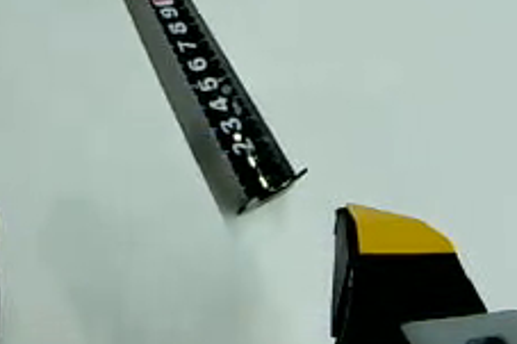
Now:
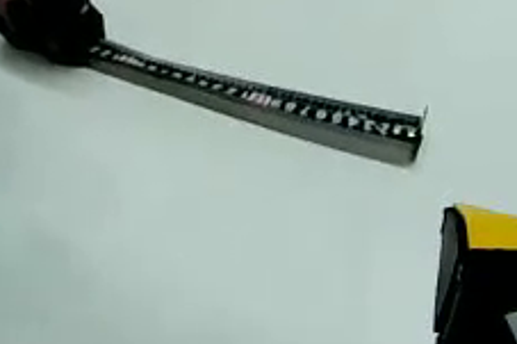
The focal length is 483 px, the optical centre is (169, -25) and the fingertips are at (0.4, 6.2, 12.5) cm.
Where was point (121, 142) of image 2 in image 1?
out of view
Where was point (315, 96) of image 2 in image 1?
[212, 41]
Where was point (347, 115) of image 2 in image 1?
[222, 91]
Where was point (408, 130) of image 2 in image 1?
[264, 173]
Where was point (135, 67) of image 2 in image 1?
out of view
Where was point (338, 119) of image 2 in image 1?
[207, 87]
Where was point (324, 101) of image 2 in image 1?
[216, 53]
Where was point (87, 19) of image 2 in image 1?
out of view
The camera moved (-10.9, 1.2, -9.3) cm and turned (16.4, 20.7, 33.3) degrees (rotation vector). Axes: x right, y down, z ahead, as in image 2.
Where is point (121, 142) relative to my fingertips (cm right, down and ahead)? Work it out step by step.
Match in image 1: out of view, so can't triangulate
Depth by eye ≈ 28.3 cm
Right of the camera ≈ -2.9 cm
Down from the camera ≈ 10.2 cm
From the fingertips = (right, down, depth) − fingertips = (-2.9, 10.2, 28.3) − (0.4, 6.2, 12.5) = (-3.3, 4.0, 15.8) cm
Would closing now pinch that exact spot? no
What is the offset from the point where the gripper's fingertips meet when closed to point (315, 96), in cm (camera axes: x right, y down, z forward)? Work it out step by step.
Match in image 1: (212, 41)
Lens distortion: large, but it mostly cancels out here
With the camera's turn undone = (212, 41) rotated by (-16.4, -20.7, -33.3) degrees = (115, 201)
Parallax in x = 115 − 315 = -200 px
Pixels from centre = 115 − 169 = -54 px
Depth = (focal length × move right − pixels from centre × move ahead) ÷ parallax = (483 × (-10.9) − (-54) × (-9.3)) ÷ (-200) = (-5264.7 − 502.2) ÷ (-200) = -5766.9 ÷ (-200) = 28.8 cm
Right of the camera ≈ 9.2 cm
Down from the camera ≈ 7.6 cm
From the fingertips = (right, down, depth) − fingertips = (9.2, 7.6, 28.8) − (0.4, 6.2, 12.5) = (8.8, 1.4, 16.3) cm
Would closing now pinch that exact spot? no
